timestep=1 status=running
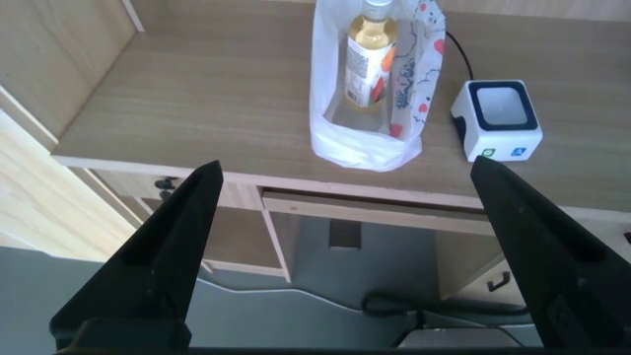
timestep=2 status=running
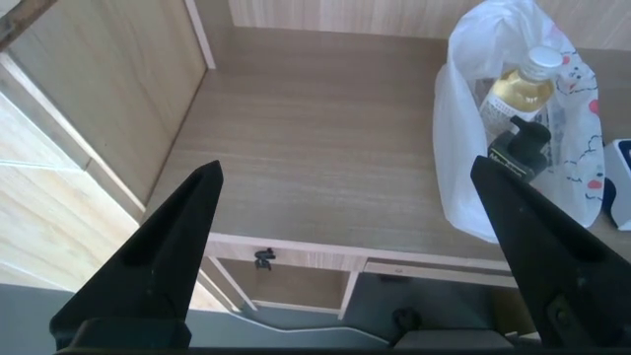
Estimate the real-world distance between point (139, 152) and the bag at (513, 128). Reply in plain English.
Around 0.465 meters.
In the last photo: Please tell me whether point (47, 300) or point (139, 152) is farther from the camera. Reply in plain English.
It's point (47, 300).
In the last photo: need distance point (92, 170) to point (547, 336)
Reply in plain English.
Approximately 0.400 meters.
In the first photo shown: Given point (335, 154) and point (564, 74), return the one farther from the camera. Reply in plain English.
The more distant is point (564, 74).
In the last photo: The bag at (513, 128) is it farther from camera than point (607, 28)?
No
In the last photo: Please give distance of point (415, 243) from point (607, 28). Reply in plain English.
Around 0.581 meters.
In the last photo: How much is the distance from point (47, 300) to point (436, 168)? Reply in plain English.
About 1.239 meters.
